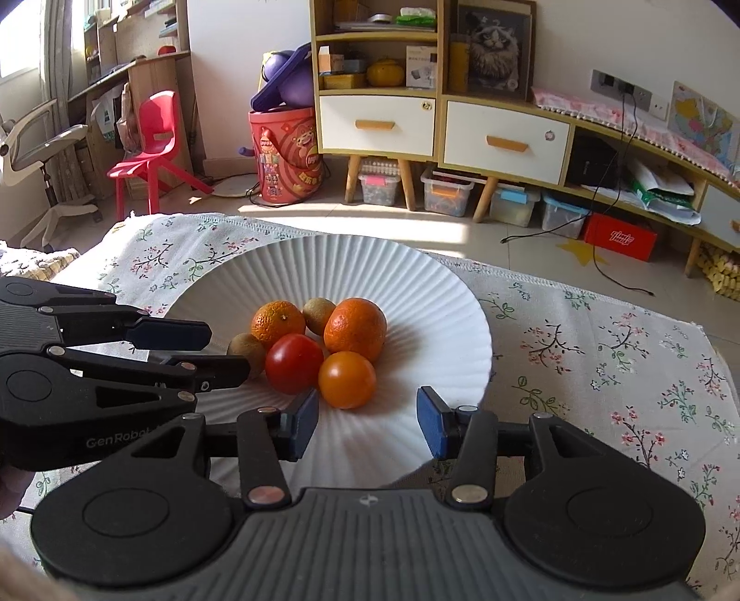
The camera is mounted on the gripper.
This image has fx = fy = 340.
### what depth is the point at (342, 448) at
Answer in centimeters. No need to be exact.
16

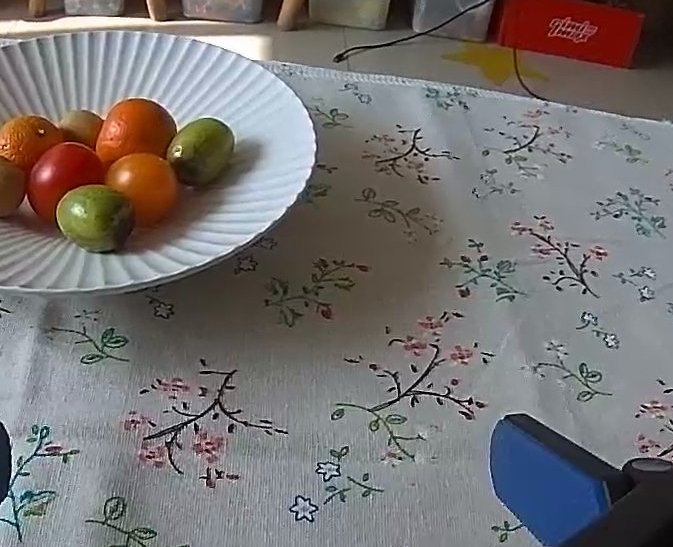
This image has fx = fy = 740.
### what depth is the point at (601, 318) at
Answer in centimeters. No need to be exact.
33

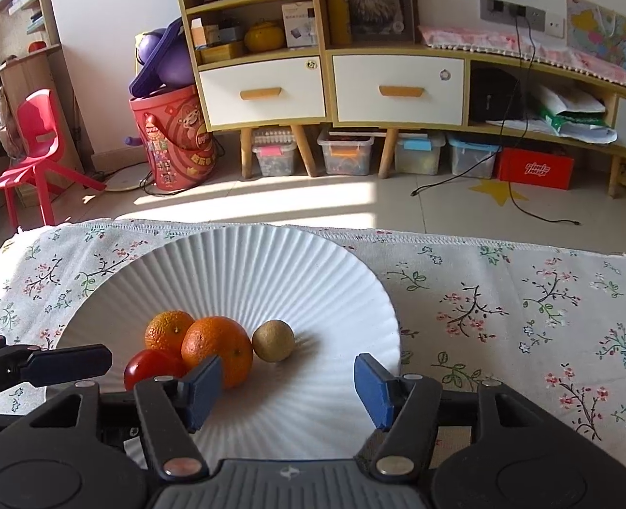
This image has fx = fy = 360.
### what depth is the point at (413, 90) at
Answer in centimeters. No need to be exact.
88

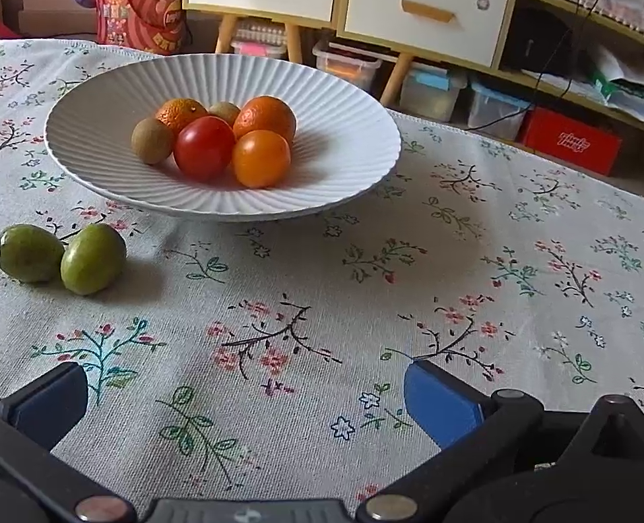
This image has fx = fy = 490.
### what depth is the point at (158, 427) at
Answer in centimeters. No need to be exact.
16

